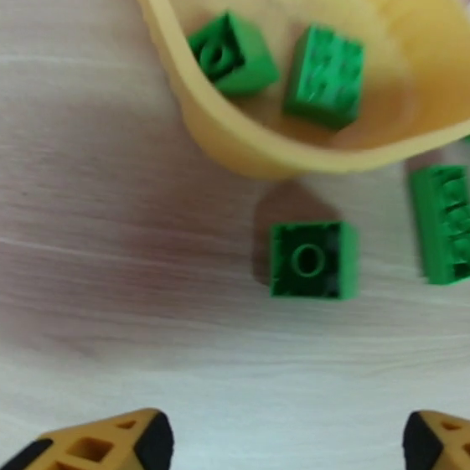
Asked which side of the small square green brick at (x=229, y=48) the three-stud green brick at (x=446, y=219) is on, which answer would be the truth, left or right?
right
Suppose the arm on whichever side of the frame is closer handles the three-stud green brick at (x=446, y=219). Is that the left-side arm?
no
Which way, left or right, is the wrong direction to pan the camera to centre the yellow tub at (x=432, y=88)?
left
